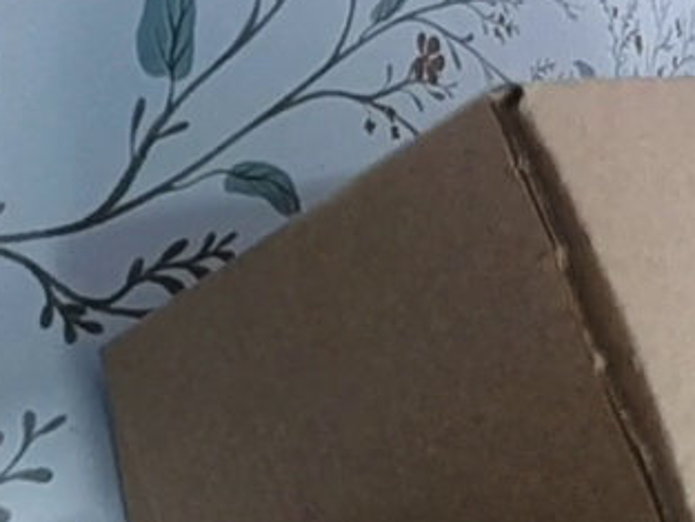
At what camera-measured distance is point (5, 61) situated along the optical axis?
0.116m

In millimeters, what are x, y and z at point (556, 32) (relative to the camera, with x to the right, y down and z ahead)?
(80, -85, 271)

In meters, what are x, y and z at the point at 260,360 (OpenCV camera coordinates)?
(-0.011, 0.013, 0.100)

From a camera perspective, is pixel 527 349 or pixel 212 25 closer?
pixel 527 349

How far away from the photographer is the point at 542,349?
0.226 ft

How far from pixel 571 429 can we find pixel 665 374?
0.010 m

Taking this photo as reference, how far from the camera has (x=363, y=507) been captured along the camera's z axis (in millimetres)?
89

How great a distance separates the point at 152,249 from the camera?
5.60 inches

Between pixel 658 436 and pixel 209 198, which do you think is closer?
pixel 658 436

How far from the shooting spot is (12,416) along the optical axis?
121 millimetres

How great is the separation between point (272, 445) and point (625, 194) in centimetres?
5.6

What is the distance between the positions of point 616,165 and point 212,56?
0.321 feet

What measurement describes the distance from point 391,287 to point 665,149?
3.8cm

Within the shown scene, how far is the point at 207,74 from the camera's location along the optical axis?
0.490ft

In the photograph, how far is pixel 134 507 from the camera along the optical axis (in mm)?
136

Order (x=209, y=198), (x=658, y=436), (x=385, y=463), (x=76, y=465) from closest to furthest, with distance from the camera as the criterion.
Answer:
(x=658, y=436) < (x=385, y=463) < (x=76, y=465) < (x=209, y=198)

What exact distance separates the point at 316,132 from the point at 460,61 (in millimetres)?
69

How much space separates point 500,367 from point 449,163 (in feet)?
0.068

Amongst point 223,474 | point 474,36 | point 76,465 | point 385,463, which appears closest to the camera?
point 385,463

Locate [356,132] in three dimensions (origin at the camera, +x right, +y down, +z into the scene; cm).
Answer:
(0.2, -3.2, 18.6)

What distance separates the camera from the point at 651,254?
2.89 inches

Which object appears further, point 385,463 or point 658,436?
point 385,463

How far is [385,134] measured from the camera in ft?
0.638
